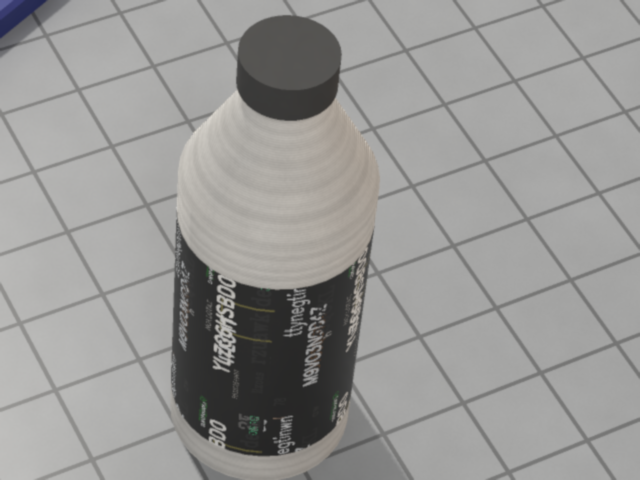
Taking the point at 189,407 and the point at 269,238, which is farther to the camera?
the point at 189,407

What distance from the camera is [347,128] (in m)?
0.681

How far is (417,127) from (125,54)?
0.389 ft

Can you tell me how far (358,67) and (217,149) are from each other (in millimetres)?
231

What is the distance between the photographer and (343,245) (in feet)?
2.254

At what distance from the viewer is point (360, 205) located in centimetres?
68.6

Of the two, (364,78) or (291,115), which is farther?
(364,78)

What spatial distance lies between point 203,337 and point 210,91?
7.27 inches

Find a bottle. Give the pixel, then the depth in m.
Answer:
(271, 260), 0.681 m

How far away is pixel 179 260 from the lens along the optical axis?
2.346ft

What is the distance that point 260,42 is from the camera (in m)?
0.658

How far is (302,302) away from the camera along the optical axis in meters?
0.699

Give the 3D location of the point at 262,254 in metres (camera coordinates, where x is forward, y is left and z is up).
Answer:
(0.679, 0.017, -0.004)

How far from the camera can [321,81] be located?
650 mm

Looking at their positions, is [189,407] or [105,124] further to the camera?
[105,124]

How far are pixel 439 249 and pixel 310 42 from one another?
0.199m

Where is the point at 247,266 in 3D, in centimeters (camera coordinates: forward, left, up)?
(68.5, 2.2, -0.8)

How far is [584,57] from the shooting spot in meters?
0.912
